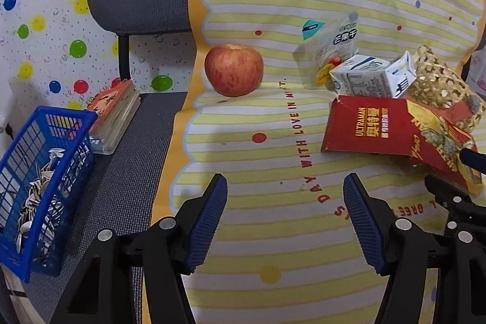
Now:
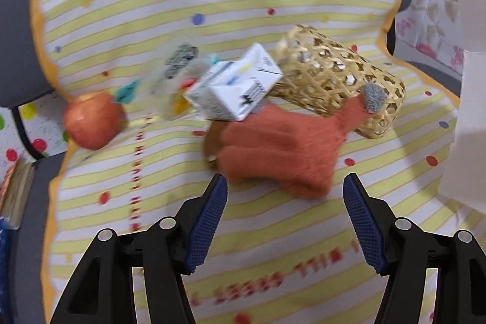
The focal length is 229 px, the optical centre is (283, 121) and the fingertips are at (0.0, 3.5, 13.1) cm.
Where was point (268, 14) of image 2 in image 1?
[397, 29]
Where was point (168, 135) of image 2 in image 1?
[317, 99]
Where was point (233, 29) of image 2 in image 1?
[374, 33]
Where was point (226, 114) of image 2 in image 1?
[384, 94]
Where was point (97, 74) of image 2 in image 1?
[250, 30]
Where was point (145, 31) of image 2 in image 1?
[313, 10]
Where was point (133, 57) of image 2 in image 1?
[292, 27]
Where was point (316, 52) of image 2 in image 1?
[437, 68]
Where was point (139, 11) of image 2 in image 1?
out of view
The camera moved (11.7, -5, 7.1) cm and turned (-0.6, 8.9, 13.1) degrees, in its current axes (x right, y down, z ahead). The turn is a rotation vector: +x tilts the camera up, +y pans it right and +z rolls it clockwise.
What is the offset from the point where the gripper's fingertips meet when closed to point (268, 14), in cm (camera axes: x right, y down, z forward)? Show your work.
Match in image 1: (397, 29)
Lens distortion: too large to triangulate
Depth by eye ≈ 27.6 cm
Right of the camera ≈ -2.1 cm
Down from the camera ≈ -14.0 cm
Offset = (right, down, depth) − fingertips = (-2.1, -14.0, 27.6) − (0.0, 3.5, 13.1) = (-2.1, -17.5, 14.5) cm
Between the fingers? no
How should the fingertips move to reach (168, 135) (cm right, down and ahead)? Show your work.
Match in image 1: (317, 99)
Lens distortion: too large to triangulate
Depth by eye ≈ 22.7 cm
Right of the camera ≈ -12.6 cm
Down from the camera ≈ 1.6 cm
Offset = (right, down, depth) − fingertips = (-12.6, 1.6, 22.7) − (0.0, 3.5, 13.1) = (-12.6, -1.9, 9.6) cm
Between the fingers? no
